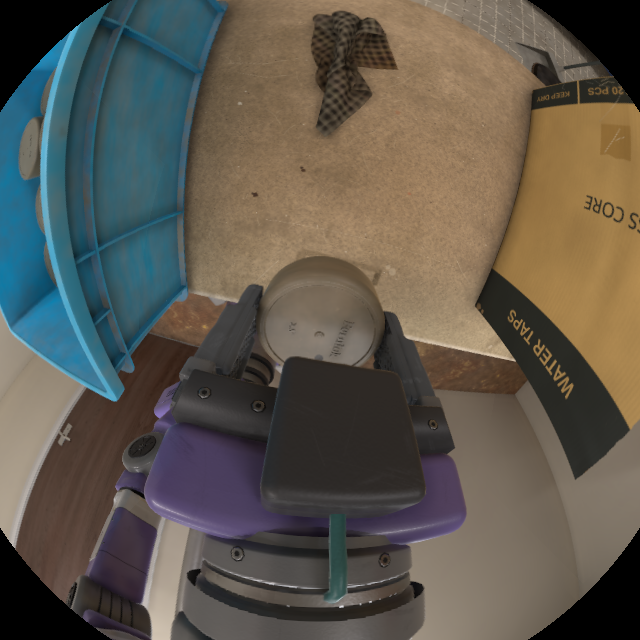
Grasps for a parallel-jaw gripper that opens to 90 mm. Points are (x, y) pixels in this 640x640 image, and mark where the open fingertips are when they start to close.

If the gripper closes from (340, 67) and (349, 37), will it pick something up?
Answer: No

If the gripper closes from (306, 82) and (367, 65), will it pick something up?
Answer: Yes

